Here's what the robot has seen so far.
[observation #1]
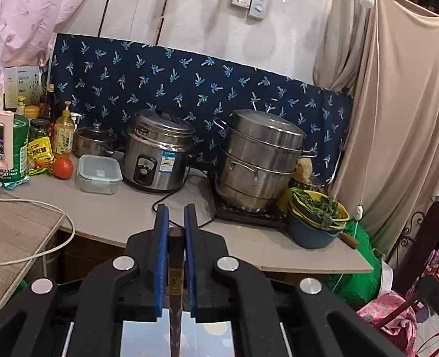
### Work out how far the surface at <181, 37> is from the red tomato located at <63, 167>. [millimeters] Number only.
774

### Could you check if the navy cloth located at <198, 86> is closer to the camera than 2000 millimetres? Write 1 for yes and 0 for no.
1

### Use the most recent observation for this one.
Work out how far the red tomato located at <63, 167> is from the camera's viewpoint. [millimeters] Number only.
787

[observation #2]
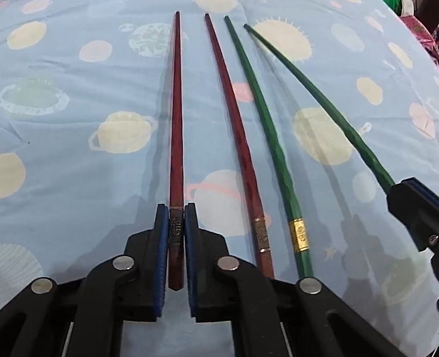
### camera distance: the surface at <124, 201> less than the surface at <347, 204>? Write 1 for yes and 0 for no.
1

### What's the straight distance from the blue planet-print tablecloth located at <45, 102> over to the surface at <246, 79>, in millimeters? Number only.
156

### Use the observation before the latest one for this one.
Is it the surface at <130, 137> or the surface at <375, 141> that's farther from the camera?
surface at <375, 141>

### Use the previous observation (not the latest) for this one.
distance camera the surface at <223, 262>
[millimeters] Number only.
85

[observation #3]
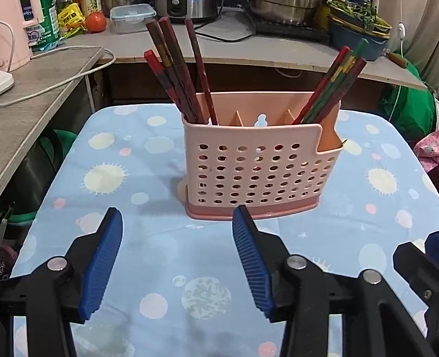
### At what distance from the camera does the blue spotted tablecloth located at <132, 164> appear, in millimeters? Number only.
392

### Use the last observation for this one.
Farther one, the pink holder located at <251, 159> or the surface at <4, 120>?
surface at <4, 120>

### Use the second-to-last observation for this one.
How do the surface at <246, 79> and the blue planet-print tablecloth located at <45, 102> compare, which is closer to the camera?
blue planet-print tablecloth located at <45, 102>

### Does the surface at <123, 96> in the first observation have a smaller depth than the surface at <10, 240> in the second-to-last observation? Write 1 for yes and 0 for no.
0

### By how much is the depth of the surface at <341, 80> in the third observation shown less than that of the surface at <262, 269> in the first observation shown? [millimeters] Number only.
520

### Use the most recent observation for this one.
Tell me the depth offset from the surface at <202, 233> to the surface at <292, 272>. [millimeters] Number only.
-244

